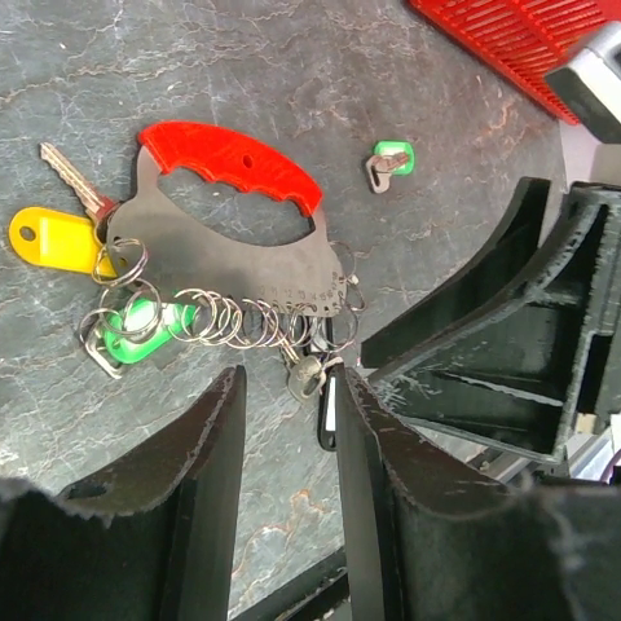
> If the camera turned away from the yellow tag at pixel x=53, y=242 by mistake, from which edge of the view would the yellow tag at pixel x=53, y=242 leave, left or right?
Left.
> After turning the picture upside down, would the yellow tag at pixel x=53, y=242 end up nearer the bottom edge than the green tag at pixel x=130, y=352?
Yes.
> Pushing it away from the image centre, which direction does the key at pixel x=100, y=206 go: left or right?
Left.
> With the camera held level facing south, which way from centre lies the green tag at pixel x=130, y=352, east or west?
East.
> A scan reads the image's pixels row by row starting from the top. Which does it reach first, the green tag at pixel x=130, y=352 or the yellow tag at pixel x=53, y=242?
The yellow tag.
